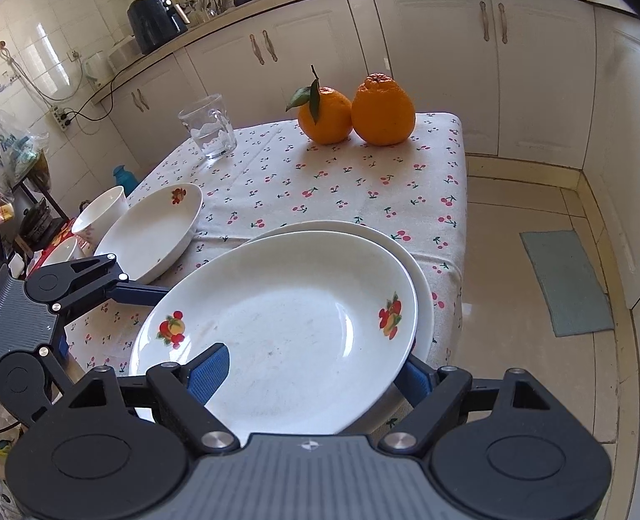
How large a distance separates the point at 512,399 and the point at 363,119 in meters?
0.347

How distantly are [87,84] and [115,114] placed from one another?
0.306 metres

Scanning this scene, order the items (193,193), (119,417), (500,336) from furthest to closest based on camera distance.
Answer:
(500,336) → (193,193) → (119,417)

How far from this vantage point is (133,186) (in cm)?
153.1

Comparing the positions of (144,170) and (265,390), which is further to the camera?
(144,170)

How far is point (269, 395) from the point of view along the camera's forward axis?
0.143m

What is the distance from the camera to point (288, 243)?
20.9 cm

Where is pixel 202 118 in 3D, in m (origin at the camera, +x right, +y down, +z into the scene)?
(-0.181, -0.224, 0.424)

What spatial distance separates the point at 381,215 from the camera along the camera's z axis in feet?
0.934

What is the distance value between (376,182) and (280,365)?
228 millimetres

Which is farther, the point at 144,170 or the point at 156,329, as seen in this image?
the point at 144,170

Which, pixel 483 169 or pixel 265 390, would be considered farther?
pixel 483 169

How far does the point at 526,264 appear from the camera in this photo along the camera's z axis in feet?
2.593

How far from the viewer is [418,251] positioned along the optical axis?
0.244 meters

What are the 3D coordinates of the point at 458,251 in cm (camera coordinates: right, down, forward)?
(11.6, -0.8, 24.2)

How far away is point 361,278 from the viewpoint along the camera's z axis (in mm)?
180

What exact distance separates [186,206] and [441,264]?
1.020ft

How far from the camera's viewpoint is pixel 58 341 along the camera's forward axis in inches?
5.66

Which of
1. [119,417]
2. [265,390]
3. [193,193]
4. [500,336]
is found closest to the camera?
[119,417]

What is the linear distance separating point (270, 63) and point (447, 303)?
1.184m

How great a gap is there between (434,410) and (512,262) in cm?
93.0

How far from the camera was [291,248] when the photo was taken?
208mm

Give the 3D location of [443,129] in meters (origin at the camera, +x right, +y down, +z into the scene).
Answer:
(0.166, -0.175, 0.366)
